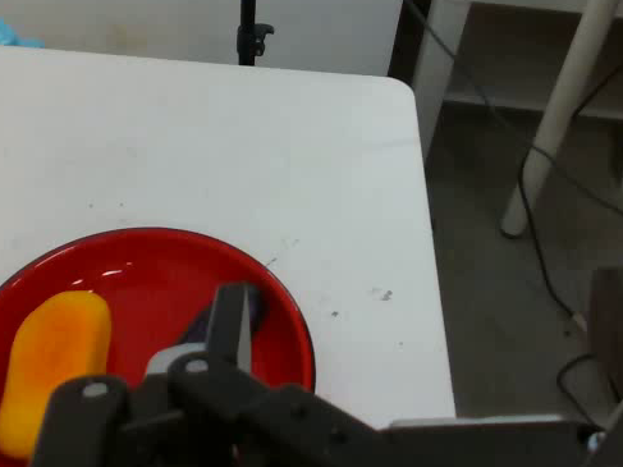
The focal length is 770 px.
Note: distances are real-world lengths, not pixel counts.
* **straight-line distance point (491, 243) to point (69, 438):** 150.3 centimeters
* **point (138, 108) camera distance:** 73.2 centimeters
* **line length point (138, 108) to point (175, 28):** 49.5 centimeters
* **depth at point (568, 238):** 159.3 centimeters
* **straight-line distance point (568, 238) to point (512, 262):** 14.9 centimeters
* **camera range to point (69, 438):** 11.4 centimeters
